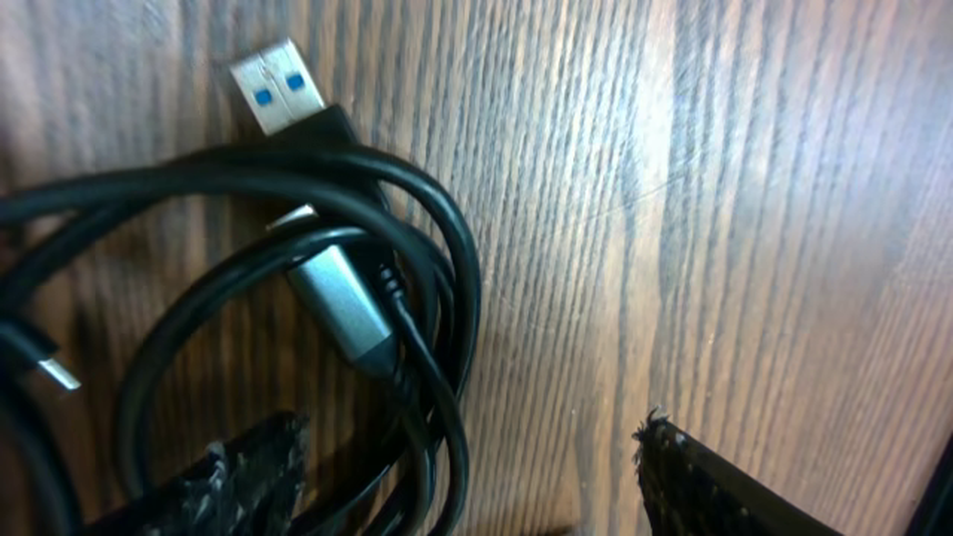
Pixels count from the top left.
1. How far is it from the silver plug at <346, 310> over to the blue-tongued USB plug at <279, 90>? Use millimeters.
My estimate is 40 mm.
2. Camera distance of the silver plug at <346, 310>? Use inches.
Its depth is about 3.3 in.
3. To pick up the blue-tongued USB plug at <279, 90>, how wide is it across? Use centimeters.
Around 1.2 cm, I'd say.
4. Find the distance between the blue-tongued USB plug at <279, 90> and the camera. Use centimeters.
8.4 cm from the camera.
